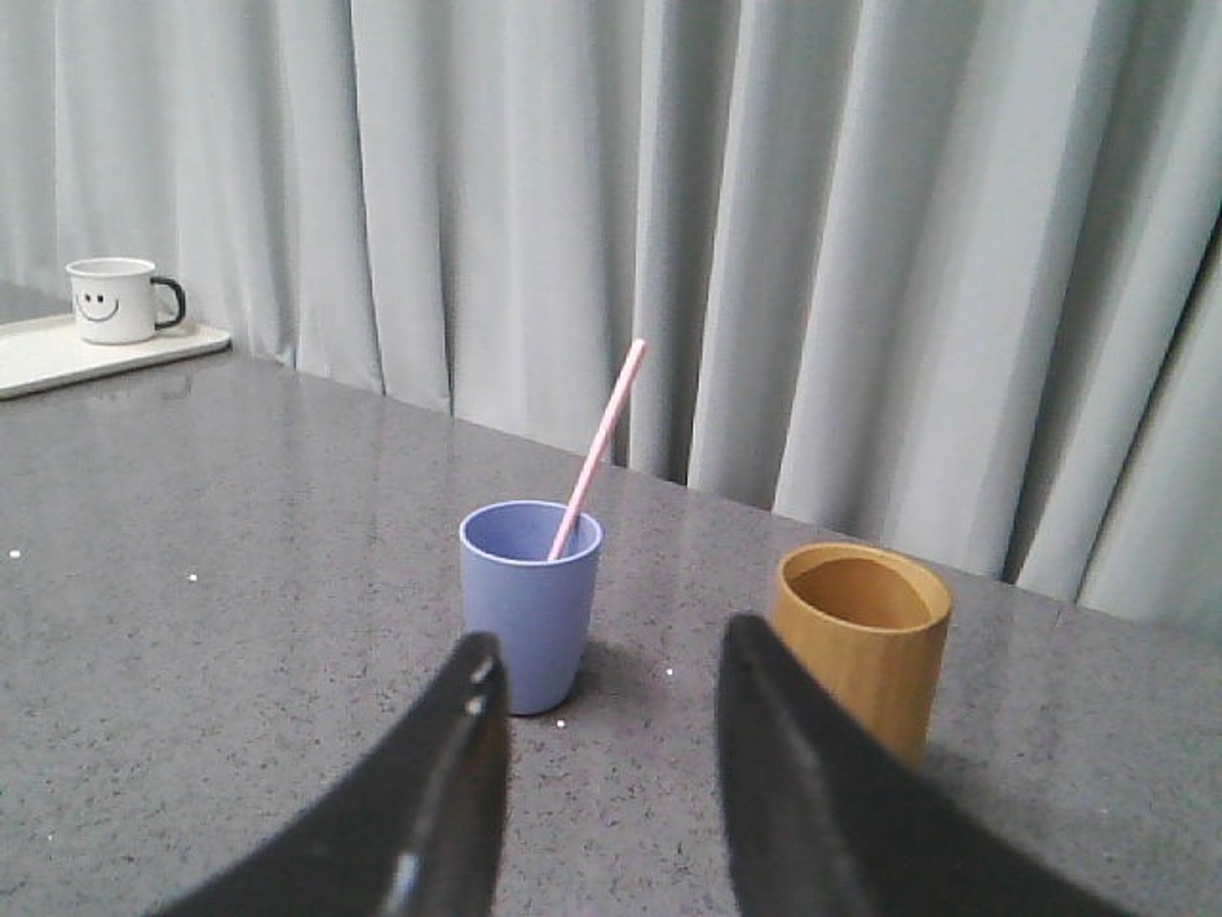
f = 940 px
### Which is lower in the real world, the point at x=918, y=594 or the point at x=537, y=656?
the point at x=537, y=656

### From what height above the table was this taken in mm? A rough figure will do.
~338 millimeters

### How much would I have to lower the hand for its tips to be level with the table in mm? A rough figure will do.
~267 millimeters

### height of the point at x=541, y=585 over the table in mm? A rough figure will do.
~91 millimeters

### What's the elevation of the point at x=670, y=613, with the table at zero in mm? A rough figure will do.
~0 millimeters

